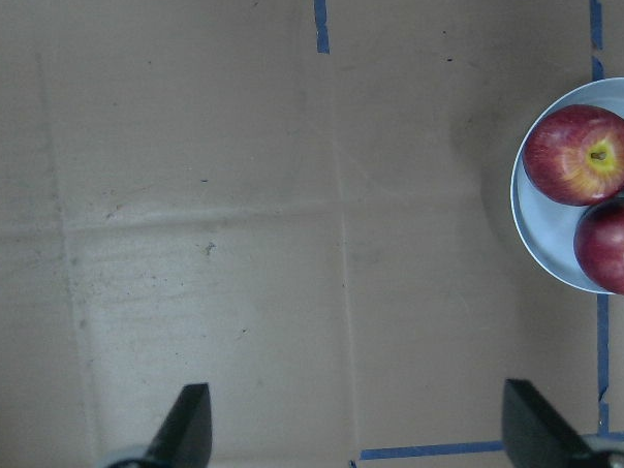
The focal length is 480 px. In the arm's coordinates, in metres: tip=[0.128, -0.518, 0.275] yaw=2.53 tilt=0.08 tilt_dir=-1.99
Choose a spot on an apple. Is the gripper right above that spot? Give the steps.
Apple: pixel (581, 152)
Going straight down, the gripper lands at: (337, 273)
Offset right in the picture ≈ 0.179 m
Offset up in the picture ≈ 0.097 m
Picture right, in the arm's axes = (cos(yaw), sin(yaw)) = (cos(2.53), sin(2.53)) = (-0.819, 0.574)
Picture up, in the arm's axes = (-sin(yaw), cos(yaw)) = (-0.574, -0.819)
Move = offset right × picture right + offset up × picture up = 0.179 × (-0.819, 0.574) + 0.097 × (-0.574, -0.819) = (-0.202, 0.023) m
New position = tip + move = (0.128, -0.518) + (-0.202, 0.023) = (-0.074, -0.495) m
Length of the move = √((-0.202)² + 0.023²) = 0.203 m
Lined up (within 0.02 m)? 0.203 ≥ 0.02, so no
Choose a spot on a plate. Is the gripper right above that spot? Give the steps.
Plate: pixel (547, 222)
Going straight down, the gripper lands at: (337, 273)
Offset right in the picture ≈ 0.182 m
Offset up in the picture ≈ 0.043 m
Picture right, in the arm's axes = (cos(yaw), sin(yaw)) = (cos(2.53), sin(2.53)) = (-0.819, 0.574)
Picture up, in the arm's axes = (-sin(yaw), cos(yaw)) = (-0.574, -0.819)
Move = offset right × picture right + offset up × picture up = 0.182 × (-0.819, 0.574) + 0.043 × (-0.574, -0.819) = (-0.174, 0.069) m
New position = tip + move = (0.128, -0.518) + (-0.174, 0.069) = (-0.046, -0.449) m
Length of the move = √((-0.174)² + 0.069²) = 0.187 m
Lined up (within 0.02 m)? 0.187 ≥ 0.02, so no
